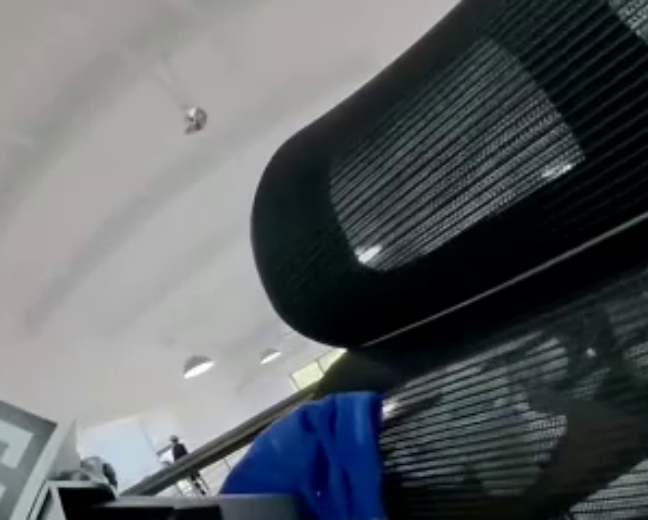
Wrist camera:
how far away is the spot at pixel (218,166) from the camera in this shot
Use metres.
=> about 3.758 m
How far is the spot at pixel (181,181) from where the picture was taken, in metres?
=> about 3.683 m
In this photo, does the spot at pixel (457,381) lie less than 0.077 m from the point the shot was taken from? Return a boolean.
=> false
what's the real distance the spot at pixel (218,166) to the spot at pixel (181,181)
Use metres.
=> about 0.431 m
